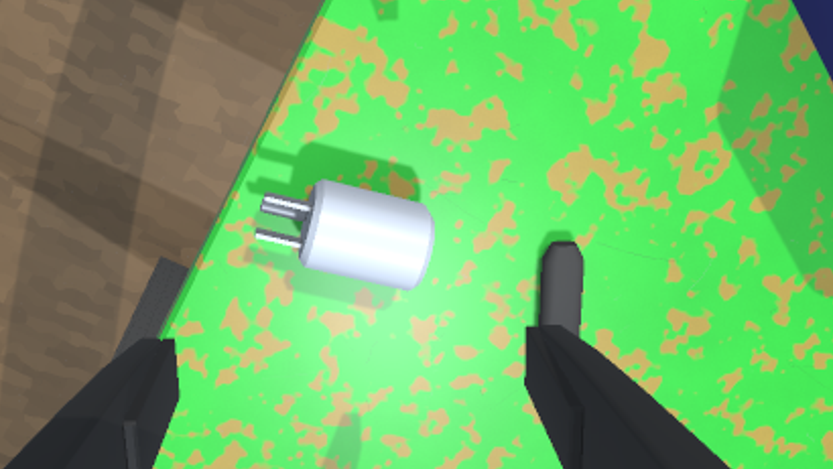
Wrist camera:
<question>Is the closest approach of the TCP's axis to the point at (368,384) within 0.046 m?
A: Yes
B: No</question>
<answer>B</answer>
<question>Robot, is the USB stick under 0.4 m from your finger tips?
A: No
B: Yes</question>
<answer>B</answer>
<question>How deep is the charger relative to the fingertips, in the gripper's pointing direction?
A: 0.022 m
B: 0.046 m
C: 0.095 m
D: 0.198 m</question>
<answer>C</answer>
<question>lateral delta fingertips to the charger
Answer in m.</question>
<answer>right: 0.003 m</answer>
